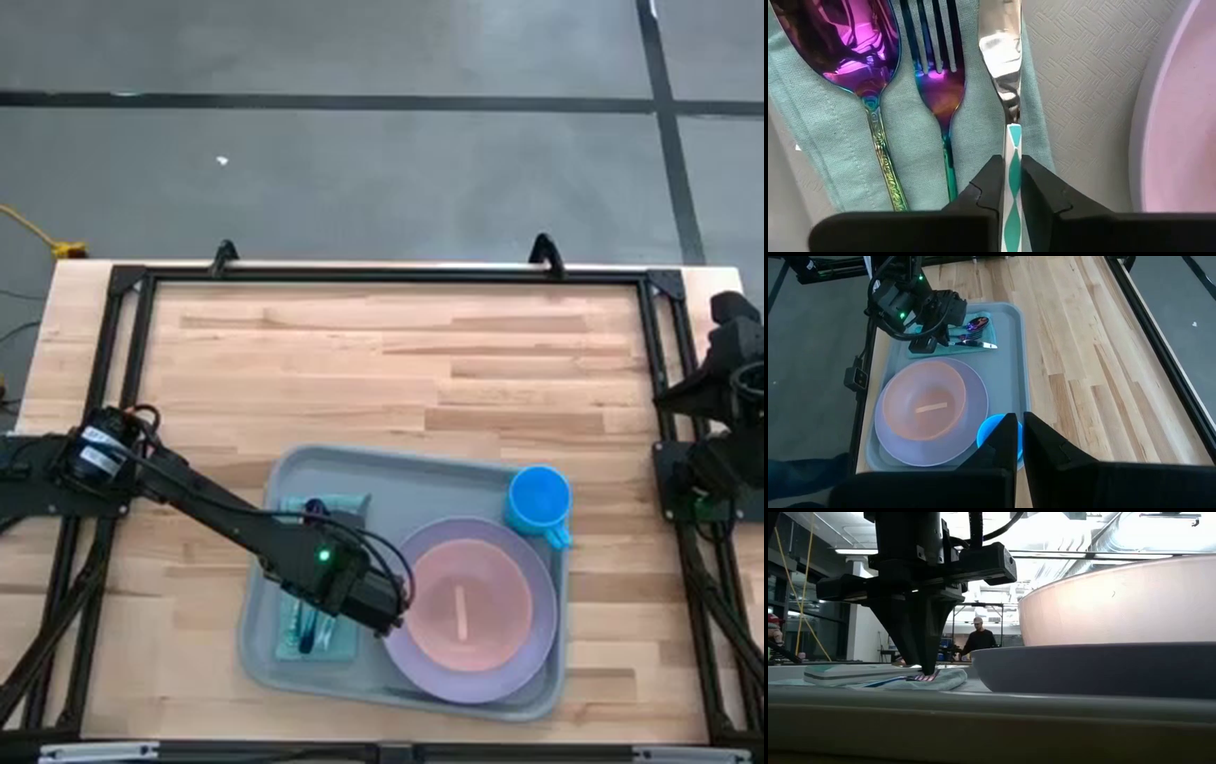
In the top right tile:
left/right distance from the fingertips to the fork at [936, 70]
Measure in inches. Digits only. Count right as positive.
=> -1.5
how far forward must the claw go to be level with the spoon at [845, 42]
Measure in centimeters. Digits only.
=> 1.2
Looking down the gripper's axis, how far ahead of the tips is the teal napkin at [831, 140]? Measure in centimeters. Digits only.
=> 1.0
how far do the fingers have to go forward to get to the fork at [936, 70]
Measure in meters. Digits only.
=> 0.016
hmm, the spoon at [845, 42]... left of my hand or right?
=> left
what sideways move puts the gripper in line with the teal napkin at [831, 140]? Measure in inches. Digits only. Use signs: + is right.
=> -3.7
